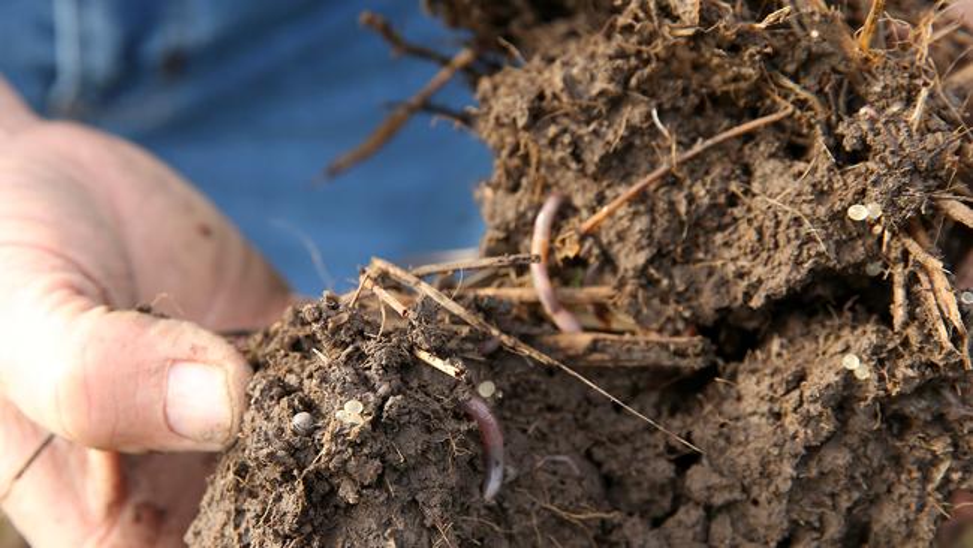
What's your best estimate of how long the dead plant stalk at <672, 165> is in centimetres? approximately 4.7 cm
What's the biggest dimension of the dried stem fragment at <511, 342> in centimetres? approximately 7.0 cm
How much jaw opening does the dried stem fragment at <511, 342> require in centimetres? approximately 0.2 cm
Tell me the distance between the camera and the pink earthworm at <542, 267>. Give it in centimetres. approximately 24.3 cm
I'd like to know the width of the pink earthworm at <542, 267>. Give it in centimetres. approximately 0.3 cm
